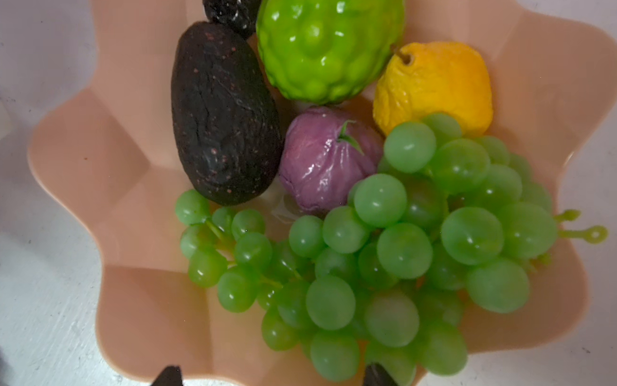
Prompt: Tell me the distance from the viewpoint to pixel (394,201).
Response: about 11.7 centimetres

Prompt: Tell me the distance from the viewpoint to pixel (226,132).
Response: about 14.4 centimetres

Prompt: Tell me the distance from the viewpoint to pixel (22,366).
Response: about 18.3 centimetres

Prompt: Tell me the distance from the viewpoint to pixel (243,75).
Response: about 15.5 centimetres

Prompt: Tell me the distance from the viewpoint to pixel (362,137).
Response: about 14.8 centimetres

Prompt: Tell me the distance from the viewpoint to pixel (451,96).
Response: about 14.0 centimetres

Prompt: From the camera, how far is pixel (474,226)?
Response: about 11.0 centimetres

